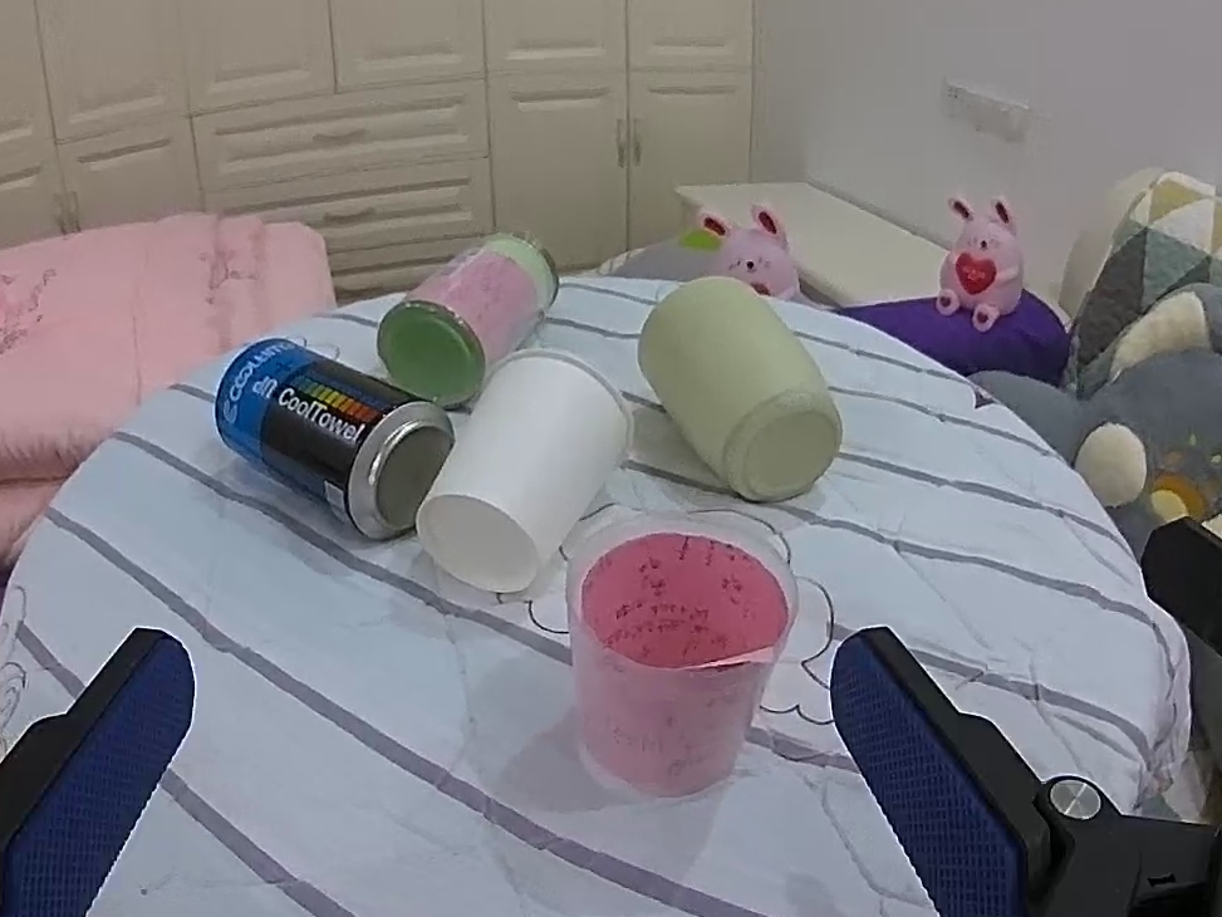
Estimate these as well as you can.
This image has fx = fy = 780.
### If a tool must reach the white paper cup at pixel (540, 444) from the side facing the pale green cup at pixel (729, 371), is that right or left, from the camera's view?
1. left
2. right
2. right

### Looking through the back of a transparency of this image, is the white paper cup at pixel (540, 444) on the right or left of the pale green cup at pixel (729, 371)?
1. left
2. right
2. right

